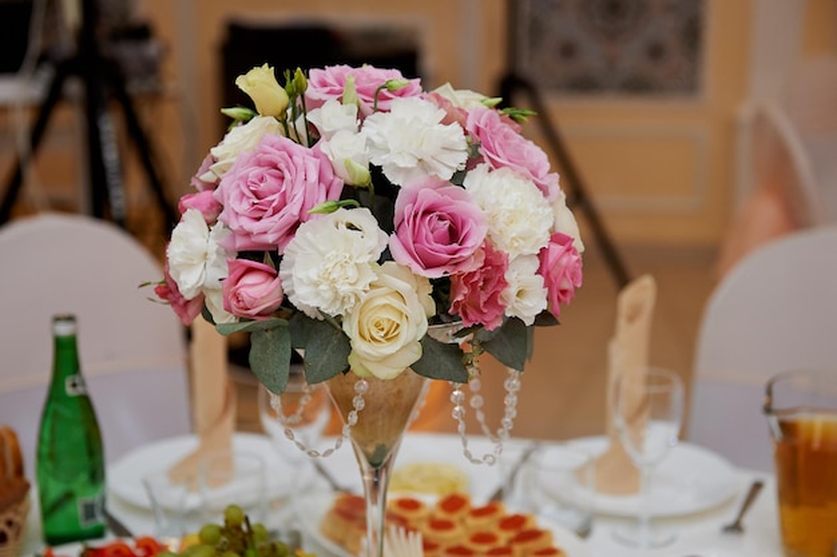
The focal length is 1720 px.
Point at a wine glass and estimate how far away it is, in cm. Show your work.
Pixel: (647, 438)
Edge pixels: (643, 548), (649, 367)
Apparent size = sqrt((649 - 643)**2 + (548 - 367)**2) = 181 px
Physical size ~ 19.4 cm
Distance = focal length * physical size / apparent size = 1720 * 19.4 / 181 = 184.4 cm
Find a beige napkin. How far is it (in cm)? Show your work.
Pixel: (621, 363)
Edge pixels: (610, 492), (642, 275)
Apparent size = sqrt((642 - 610)**2 + (492 - 275)**2) = 219 px
Physical size ~ 24.7 cm
Distance = focal length * physical size / apparent size = 1720 * 24.7 / 219 = 194.0 cm
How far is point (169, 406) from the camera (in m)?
2.439
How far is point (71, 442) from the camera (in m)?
1.889
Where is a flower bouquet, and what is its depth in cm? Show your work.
Pixel: (372, 229)
Edge pixels: (183, 217), (580, 241)
Apparent size = sqrt((580 - 183)**2 + (241 - 217)**2) = 398 px
Physical size ~ 33.9 cm
Distance = focal length * physical size / apparent size = 1720 * 33.9 / 398 = 146.5 cm
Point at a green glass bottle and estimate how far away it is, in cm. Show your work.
Pixel: (68, 449)
Edge pixels: (63, 315), (74, 540)
Apparent size = sqrt((74 - 63)**2 + (540 - 315)**2) = 225 px
Physical size ~ 24.5 cm
Distance = focal length * physical size / apparent size = 1720 * 24.5 / 225 = 187.3 cm
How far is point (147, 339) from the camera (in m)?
2.437
